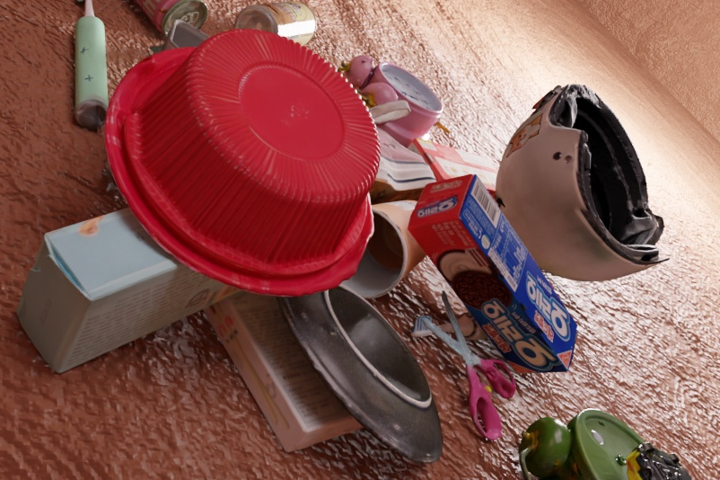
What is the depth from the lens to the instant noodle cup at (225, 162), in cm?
51.9
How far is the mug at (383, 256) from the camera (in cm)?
74.5
